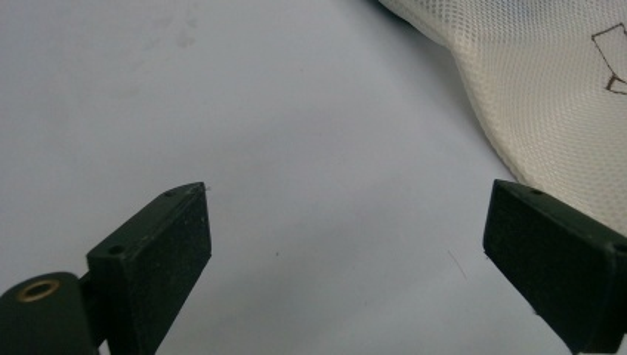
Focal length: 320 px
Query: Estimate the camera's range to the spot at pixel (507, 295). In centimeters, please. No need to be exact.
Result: 14 cm.
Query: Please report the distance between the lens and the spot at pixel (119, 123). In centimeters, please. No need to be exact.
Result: 17 cm.
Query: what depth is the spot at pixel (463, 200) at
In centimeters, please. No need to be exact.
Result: 16 cm.
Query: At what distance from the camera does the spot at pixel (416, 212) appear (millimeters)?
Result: 156 mm.
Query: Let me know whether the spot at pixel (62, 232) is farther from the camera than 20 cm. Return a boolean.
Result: False
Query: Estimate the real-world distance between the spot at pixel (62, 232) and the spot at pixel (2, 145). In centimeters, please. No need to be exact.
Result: 7 cm.
